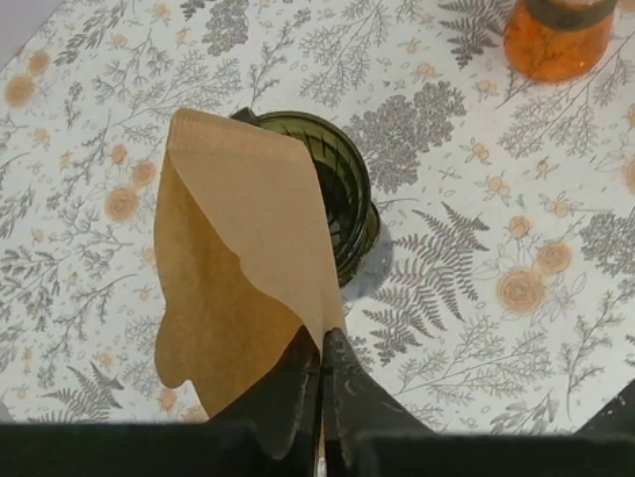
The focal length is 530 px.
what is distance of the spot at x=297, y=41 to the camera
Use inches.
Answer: 21.7 in from the camera.
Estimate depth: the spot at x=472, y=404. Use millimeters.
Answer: 450 mm.
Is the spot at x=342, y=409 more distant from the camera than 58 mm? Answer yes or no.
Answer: Yes.
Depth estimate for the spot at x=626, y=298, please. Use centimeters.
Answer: 43.5 cm.
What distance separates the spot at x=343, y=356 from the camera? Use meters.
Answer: About 0.111 m from the camera.
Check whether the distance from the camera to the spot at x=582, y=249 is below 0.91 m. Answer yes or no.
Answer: Yes.
